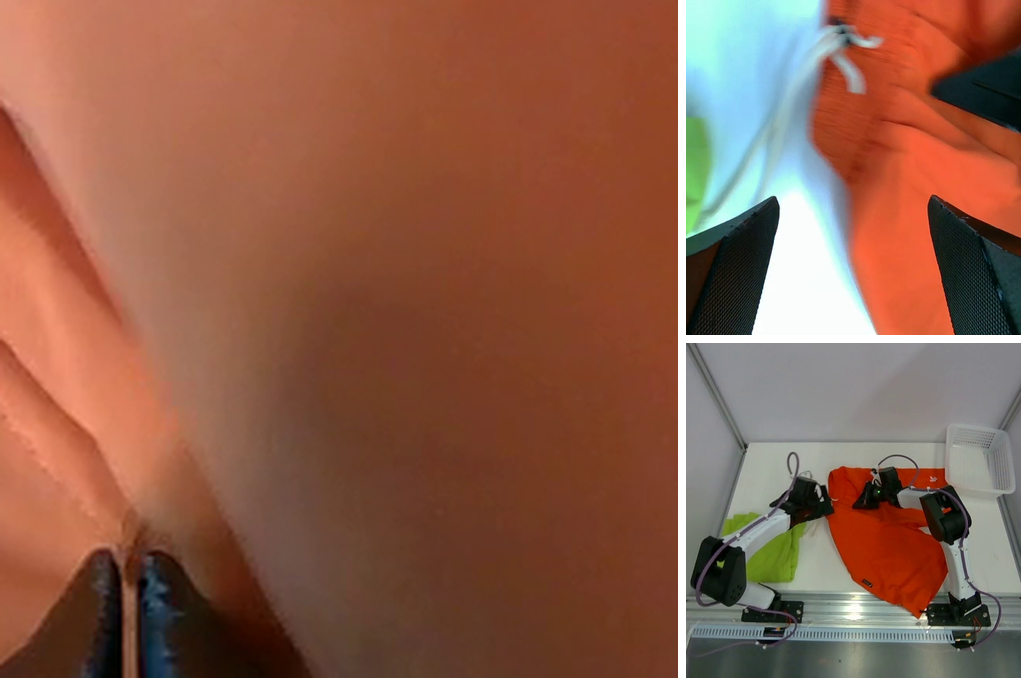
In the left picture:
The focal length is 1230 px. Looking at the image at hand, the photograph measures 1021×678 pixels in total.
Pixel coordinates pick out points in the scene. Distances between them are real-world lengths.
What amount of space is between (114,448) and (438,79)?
2.52 inches

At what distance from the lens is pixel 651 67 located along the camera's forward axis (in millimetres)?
112

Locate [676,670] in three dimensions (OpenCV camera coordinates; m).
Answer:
(0.031, 0.031, 0.116)

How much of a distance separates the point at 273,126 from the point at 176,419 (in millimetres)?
39

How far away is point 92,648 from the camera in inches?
4.25

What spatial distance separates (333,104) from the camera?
12.7cm

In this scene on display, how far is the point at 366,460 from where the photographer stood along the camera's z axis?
0.428 ft

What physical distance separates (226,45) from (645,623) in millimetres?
74

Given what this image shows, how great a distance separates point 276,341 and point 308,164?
20mm

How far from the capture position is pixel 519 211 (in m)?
0.119

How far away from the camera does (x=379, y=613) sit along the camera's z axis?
131 mm

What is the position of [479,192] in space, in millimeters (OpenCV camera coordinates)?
(13, -14, 120)

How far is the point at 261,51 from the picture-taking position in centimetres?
13.1

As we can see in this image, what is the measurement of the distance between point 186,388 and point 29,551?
0.037 m

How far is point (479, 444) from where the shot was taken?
123mm

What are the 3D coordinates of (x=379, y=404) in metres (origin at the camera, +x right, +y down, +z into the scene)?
(0.003, 0.007, 0.129)

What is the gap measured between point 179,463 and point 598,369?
55mm

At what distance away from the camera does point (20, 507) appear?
0.536 ft
